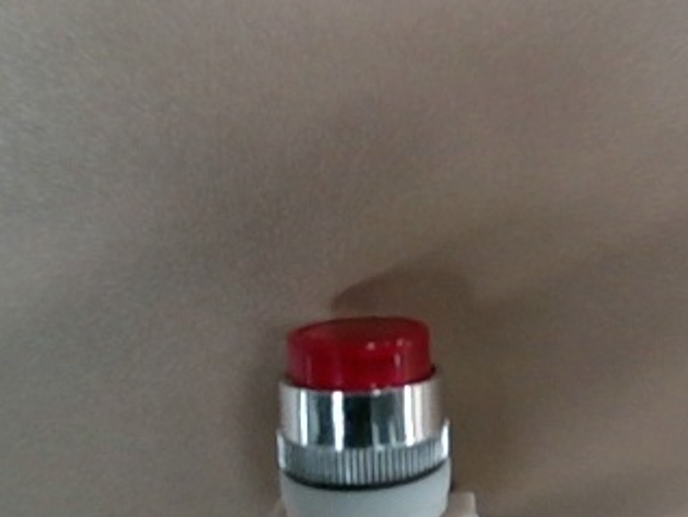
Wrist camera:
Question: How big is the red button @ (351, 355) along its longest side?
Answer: Best guess, 2.2 cm.

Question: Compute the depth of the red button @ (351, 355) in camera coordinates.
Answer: Estimated at 12.6 cm.

